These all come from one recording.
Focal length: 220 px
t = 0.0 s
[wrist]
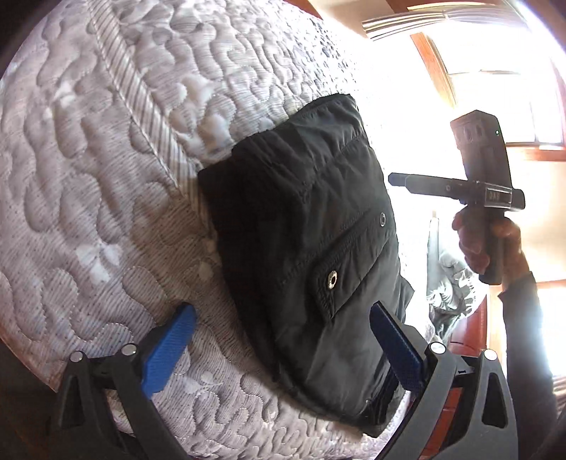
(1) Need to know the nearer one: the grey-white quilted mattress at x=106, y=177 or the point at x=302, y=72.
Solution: The grey-white quilted mattress at x=106, y=177.
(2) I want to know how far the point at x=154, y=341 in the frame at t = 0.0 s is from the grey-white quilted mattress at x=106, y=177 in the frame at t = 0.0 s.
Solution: 3.0 inches.
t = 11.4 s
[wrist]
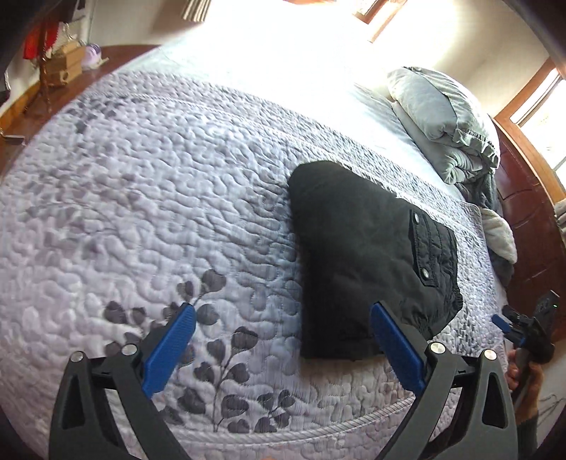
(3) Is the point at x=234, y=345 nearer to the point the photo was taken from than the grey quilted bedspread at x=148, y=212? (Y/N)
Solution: Y.
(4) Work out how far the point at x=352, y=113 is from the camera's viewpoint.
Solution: 28.7 inches.
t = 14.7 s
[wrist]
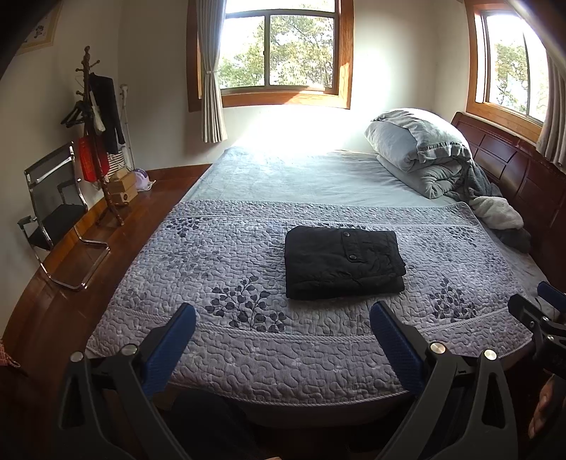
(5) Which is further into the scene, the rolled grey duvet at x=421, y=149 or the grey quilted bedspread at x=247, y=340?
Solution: The rolled grey duvet.
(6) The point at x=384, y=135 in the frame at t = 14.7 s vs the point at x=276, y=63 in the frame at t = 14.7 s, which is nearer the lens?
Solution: The point at x=384, y=135 in the frame at t = 14.7 s.
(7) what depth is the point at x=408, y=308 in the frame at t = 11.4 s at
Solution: 9.1 inches.
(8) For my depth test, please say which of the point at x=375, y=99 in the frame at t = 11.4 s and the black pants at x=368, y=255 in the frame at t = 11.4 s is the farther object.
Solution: The point at x=375, y=99 in the frame at t = 11.4 s.
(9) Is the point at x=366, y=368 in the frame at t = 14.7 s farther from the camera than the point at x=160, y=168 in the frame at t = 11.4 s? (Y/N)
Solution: Y.
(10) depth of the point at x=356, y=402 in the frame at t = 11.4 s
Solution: 8.7 inches.
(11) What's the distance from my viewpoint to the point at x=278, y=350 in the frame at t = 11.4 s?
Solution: 8.7 inches.
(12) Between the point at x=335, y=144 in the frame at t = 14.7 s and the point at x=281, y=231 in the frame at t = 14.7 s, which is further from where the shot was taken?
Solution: The point at x=335, y=144 in the frame at t = 14.7 s.
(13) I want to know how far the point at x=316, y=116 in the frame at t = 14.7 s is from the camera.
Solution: 76.5 inches.
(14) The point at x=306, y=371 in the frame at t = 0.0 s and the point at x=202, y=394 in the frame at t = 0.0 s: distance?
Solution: 2.9 inches.
